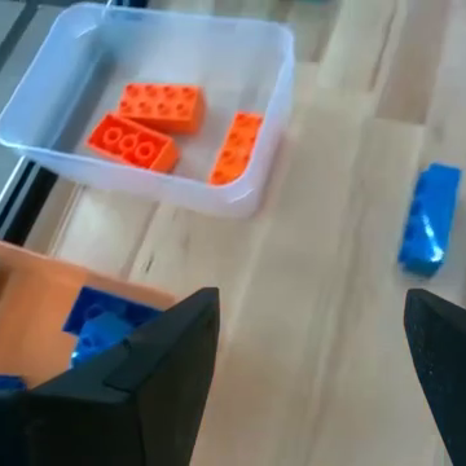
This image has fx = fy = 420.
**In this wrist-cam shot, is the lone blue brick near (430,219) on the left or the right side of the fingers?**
I'm going with right.

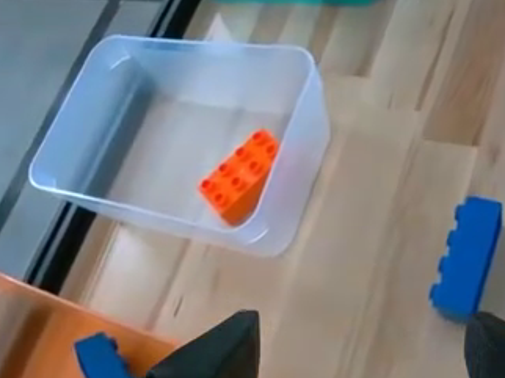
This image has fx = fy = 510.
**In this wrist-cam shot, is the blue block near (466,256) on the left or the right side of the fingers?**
I'm going with right.

